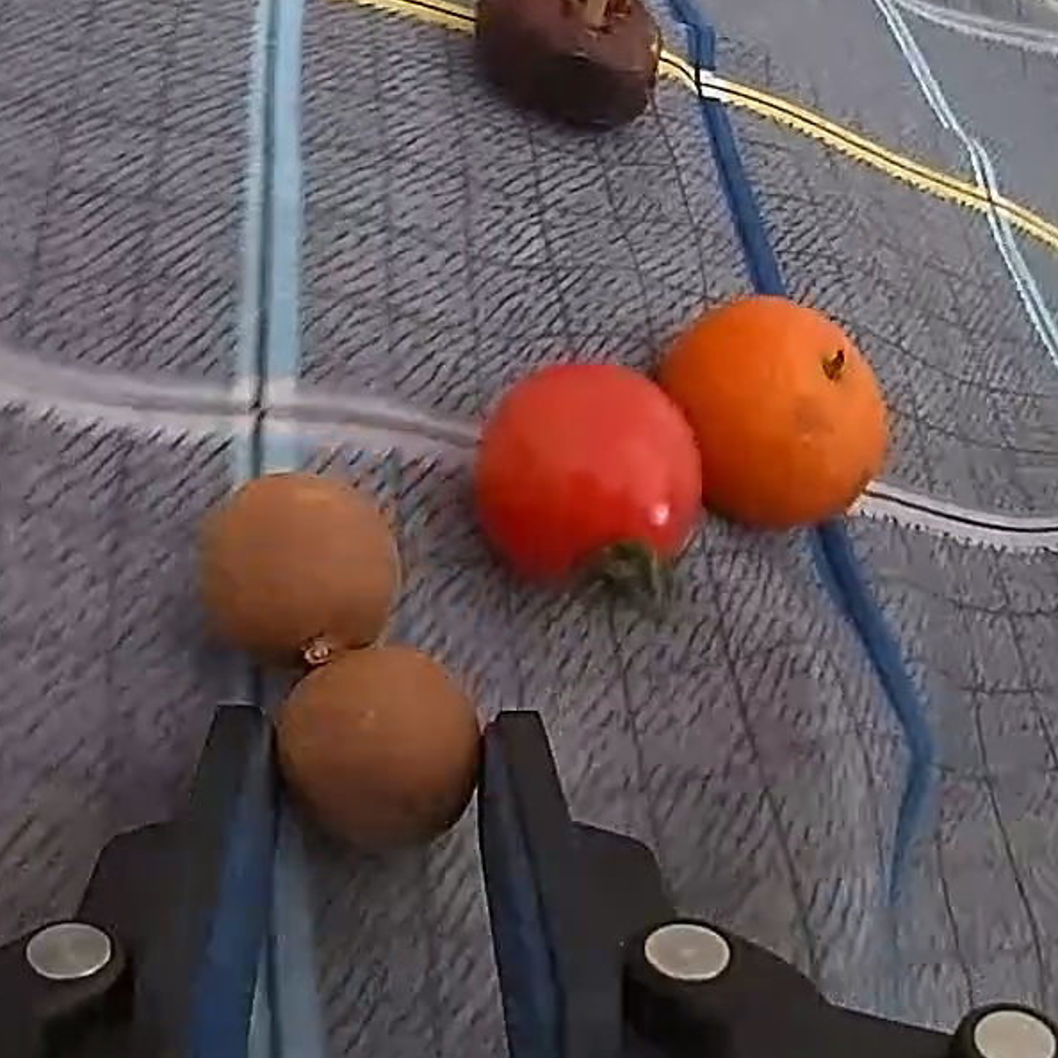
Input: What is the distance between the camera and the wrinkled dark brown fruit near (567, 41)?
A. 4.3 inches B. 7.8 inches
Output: B
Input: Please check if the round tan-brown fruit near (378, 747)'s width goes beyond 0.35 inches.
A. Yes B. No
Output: A
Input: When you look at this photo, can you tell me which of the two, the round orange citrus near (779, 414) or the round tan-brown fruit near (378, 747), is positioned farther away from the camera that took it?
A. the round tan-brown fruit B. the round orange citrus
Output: B
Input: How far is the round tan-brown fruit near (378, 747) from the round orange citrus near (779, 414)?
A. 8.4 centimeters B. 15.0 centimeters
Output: A
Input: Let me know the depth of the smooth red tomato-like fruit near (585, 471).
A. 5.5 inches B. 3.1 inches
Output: A
